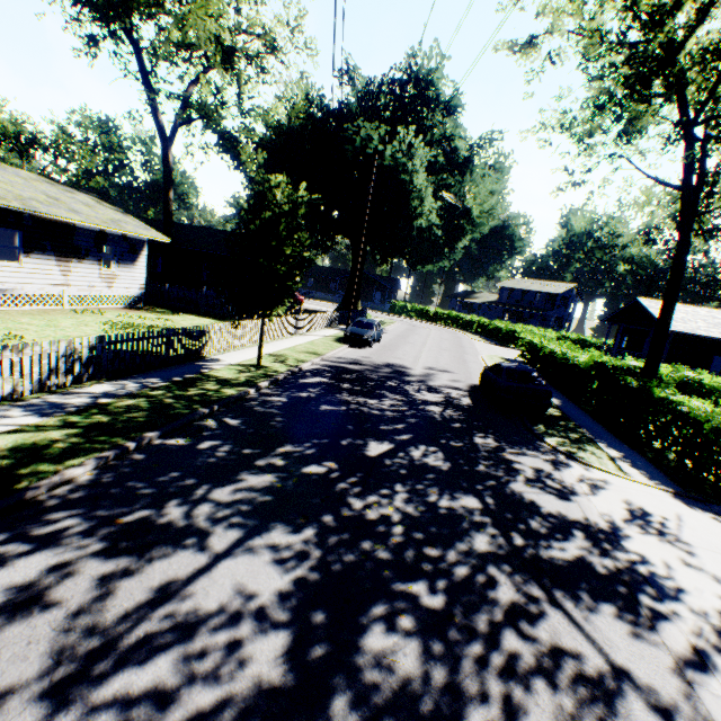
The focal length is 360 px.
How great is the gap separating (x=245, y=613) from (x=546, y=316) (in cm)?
6564

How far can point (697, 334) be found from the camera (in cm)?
2480

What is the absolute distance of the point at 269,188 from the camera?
12.6 m

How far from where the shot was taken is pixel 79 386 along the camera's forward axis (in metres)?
9.16

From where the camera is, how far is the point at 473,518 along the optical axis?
659 cm

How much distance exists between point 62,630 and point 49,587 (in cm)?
66

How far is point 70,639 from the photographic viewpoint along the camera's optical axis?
349cm

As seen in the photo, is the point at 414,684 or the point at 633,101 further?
the point at 633,101

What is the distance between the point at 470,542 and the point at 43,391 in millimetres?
9986

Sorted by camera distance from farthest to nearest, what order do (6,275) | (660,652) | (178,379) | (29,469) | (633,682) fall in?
(6,275), (178,379), (29,469), (660,652), (633,682)

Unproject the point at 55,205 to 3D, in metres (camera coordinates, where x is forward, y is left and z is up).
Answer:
(17.52, 14.81, 7.53)

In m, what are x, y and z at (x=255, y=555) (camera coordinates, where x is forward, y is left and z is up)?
(4.88, 1.43, -2.65)

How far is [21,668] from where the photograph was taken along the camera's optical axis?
10.5ft

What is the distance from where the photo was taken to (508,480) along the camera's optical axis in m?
8.30

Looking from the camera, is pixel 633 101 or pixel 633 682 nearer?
pixel 633 682

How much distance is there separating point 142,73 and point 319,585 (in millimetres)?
32511

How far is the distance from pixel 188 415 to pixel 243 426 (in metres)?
1.31

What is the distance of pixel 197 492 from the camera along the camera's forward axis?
6.00 meters

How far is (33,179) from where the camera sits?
19562 mm

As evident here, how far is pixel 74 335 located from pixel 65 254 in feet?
22.9

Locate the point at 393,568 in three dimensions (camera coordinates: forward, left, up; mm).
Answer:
(5086, -469, -2932)

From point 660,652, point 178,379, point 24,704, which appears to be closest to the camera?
point 24,704

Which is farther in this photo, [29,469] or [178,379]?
[178,379]
